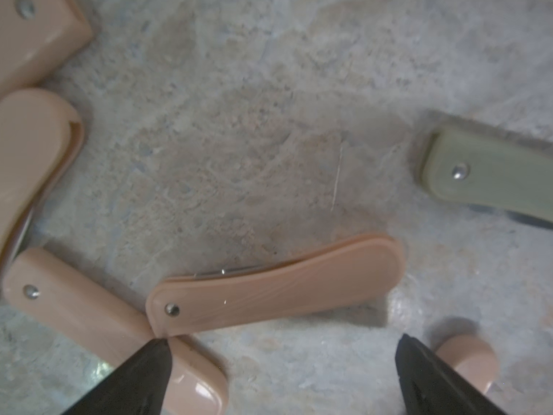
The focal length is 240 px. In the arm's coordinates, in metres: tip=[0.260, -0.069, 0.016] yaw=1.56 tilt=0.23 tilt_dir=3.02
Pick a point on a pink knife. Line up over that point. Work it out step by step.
Pink knife: pixel (273, 292)
Going straight down, the gripper lands at: (285, 331)
Offset right in the image ≈ -0.004 m
Offset up in the image ≈ 0.020 m
Image right, in the arm's axes = (cos(yaw), sin(yaw)) = (cos(1.56), sin(1.56)) = (0.011, 1.000)
Image up, in the arm's axes = (-sin(yaw), cos(yaw)) = (-1.000, 0.011)
Move = offset right · image right + offset up · image up = -0.004 · (0.011, 1.000) + 0.020 · (-1.000, 0.011) = (-0.020, -0.004) m
New position = tip + move = (0.260, -0.069) + (-0.020, -0.004) = (0.240, -0.073) m
Distance to move = √((-0.020)² + (-0.004)²) = 0.02040 m
Lined up already (within 0.02 m)? 0.02040 ≥ 0.02, so no
